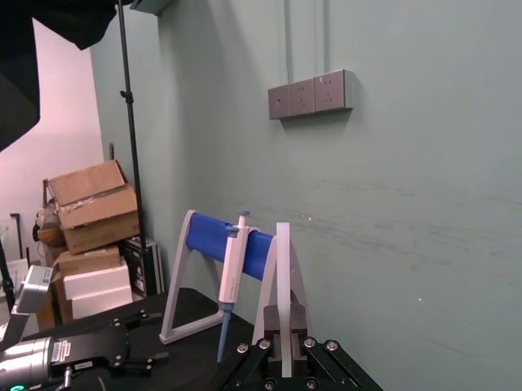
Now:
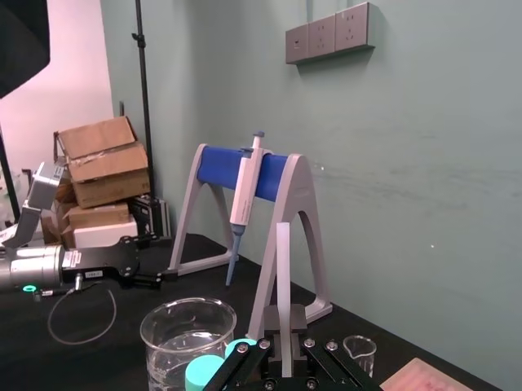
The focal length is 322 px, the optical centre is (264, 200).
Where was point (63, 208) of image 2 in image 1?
[52, 253]
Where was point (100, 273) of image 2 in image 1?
[90, 363]
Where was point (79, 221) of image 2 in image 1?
[69, 268]
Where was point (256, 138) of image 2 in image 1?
[241, 217]
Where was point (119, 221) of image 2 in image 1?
[110, 265]
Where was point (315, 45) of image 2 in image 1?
[296, 104]
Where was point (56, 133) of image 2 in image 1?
[46, 181]
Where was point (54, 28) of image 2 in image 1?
[44, 76]
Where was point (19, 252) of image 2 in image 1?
[7, 351]
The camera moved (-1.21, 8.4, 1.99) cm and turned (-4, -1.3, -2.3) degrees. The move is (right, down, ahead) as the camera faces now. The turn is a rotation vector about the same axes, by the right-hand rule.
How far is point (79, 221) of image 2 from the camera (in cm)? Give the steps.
Match in image 1: (69, 268)
Lens distortion: small
Without the rotation = (69, 268) rotated by (4, 1.3, 2.3) degrees = (79, 237)
Parallax in y = 237 - 221 = 16 px
Pixels from centre = 237 - 200 = 37 px
Depth = (focal length * move down - pixels from centre * move ahead) / parallax = (322 * 8.4 - 37 * 1.99) / 16 = (2704.8 - 73.63) / 16 = 2631.17 / 16 = 164.4 cm
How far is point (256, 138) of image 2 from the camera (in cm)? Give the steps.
Match in image 1: (241, 217)
Lens distortion: small
Without the rotation = (241, 217) rotated by (4, 1.3, 2.3) degrees = (248, 194)
Parallax in y = 194 - 138 = 56 px
Pixels from centre = 194 - 200 = -6 px
Depth = (focal length * move down - pixels from centre * move ahead) / parallax = (322 * 8.4 - (-6) * 1.99) / 56 = (2704.8 - (-11.94)) / 56 = 2716.74 / 56 = 48.5 cm
